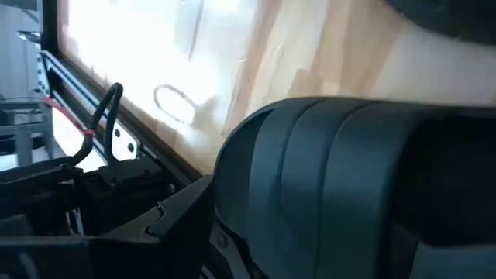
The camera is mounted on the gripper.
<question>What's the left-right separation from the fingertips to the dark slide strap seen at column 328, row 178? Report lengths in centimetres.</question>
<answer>right 1.7 centimetres</answer>
